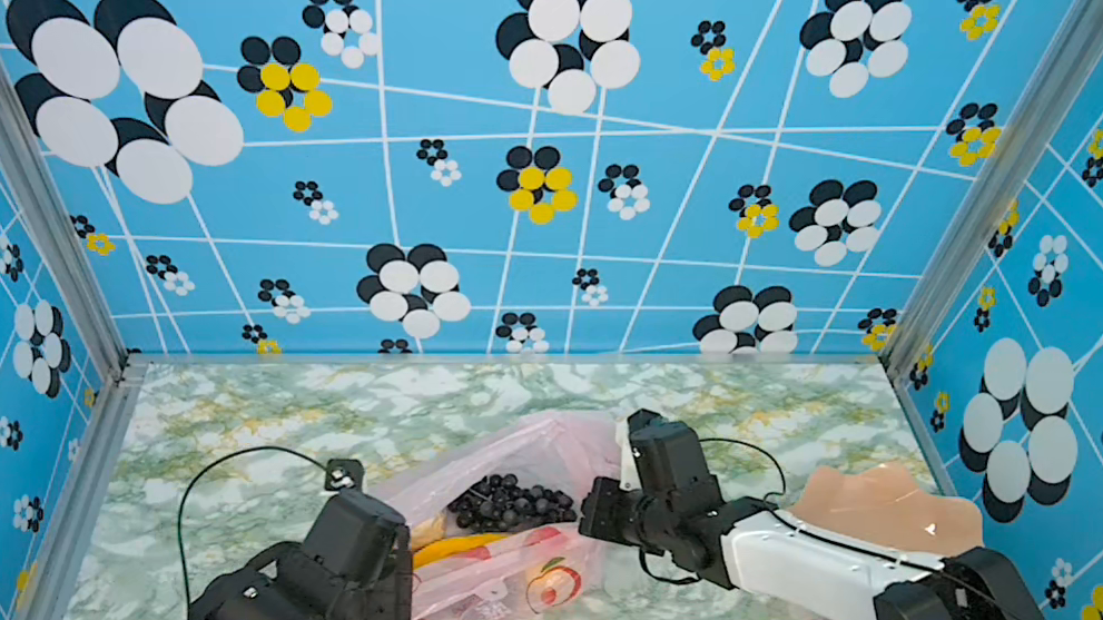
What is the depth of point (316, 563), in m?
0.60
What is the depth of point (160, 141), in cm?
99.6
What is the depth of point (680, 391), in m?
1.19
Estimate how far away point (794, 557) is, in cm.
62.1
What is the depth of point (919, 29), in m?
0.90
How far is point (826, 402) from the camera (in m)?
1.18
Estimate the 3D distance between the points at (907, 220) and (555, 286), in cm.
46.6
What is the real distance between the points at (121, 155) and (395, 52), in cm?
36.3
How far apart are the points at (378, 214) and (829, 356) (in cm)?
70.4
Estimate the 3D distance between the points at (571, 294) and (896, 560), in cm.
70.3
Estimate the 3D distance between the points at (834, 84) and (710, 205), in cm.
19.4
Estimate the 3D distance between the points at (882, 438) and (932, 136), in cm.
39.3
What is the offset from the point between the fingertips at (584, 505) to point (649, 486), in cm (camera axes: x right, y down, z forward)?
3.2, -3.5, -18.6
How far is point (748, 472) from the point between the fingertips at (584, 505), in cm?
27.0
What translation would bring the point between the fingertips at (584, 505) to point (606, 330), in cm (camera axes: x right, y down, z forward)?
7.2, -24.1, 25.2
